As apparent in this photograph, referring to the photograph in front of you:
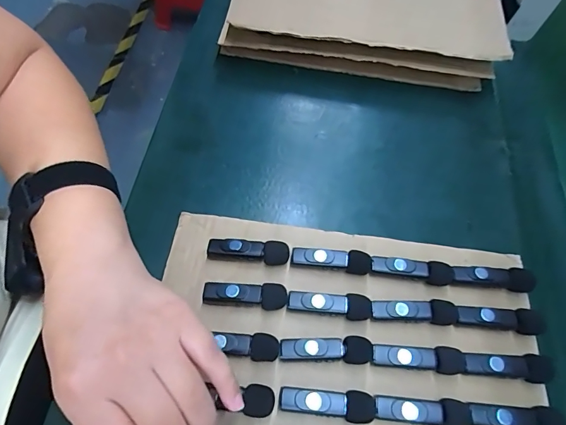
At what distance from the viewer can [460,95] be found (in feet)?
1.399

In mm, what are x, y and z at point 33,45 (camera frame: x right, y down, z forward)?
(-198, -133, 305)

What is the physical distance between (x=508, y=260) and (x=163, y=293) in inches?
11.07

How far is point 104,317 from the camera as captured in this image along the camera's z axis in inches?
8.37

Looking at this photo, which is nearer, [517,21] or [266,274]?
[266,274]

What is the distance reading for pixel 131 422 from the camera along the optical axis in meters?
0.195

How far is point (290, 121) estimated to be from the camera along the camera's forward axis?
395 mm

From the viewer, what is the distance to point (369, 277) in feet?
1.037

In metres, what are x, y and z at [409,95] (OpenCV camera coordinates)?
(0.142, -0.132, 0.430)

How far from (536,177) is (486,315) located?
0.178 m

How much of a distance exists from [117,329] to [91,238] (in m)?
0.072

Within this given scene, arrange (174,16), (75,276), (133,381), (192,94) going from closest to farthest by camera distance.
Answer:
(133,381)
(75,276)
(192,94)
(174,16)

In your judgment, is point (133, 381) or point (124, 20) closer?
point (133, 381)

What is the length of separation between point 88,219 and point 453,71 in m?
0.376

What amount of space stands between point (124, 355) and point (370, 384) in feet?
0.573

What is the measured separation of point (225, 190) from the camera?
1.159 feet

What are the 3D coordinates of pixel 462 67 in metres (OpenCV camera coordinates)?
(0.186, -0.150, 0.397)

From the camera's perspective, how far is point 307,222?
33.9cm

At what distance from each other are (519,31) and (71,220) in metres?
0.511

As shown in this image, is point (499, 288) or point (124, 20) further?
point (124, 20)

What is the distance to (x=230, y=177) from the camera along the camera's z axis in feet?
1.182

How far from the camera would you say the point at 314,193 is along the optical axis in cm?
35.7

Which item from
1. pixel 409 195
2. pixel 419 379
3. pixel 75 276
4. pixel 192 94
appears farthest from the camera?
pixel 192 94
